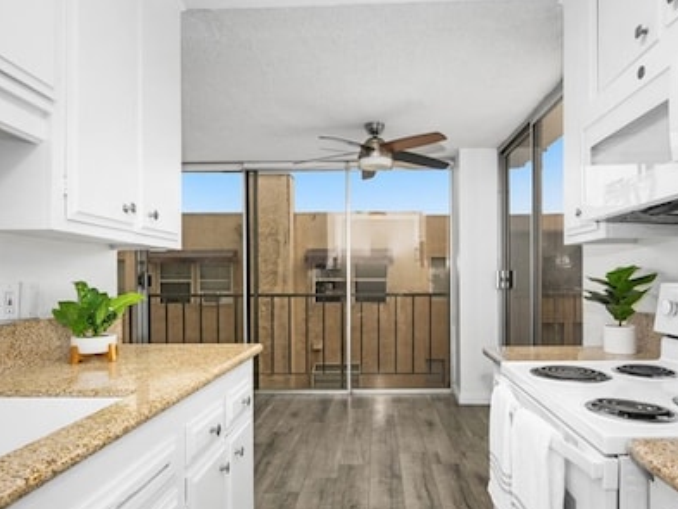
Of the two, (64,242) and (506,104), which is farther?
(506,104)

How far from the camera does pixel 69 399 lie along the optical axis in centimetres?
125

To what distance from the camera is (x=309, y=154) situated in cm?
485

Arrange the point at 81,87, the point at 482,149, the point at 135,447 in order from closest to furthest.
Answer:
1. the point at 135,447
2. the point at 81,87
3. the point at 482,149

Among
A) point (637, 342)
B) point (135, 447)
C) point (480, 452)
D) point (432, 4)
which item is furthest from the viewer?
point (480, 452)

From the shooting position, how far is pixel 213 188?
17.4 ft

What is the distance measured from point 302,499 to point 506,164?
349 cm

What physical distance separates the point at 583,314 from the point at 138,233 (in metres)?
2.26

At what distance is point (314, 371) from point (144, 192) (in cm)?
370

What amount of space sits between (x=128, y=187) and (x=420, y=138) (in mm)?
2212

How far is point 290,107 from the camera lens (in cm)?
362

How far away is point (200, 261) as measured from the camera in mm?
5567

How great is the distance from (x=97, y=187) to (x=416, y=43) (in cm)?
188

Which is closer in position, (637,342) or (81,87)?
(81,87)

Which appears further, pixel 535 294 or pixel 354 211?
pixel 354 211

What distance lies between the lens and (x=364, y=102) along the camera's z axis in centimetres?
347

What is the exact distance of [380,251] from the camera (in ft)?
16.8

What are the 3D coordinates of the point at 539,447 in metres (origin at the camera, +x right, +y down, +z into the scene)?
(0.48, 0.47, 1.09)

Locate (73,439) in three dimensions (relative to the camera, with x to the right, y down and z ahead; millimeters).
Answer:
(-476, 336, 875)

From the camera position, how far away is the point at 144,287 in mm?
5528

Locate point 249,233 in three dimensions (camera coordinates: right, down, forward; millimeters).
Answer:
(-947, -207, 5203)

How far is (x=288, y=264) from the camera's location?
17.3 feet

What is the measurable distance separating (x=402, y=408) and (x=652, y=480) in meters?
3.70
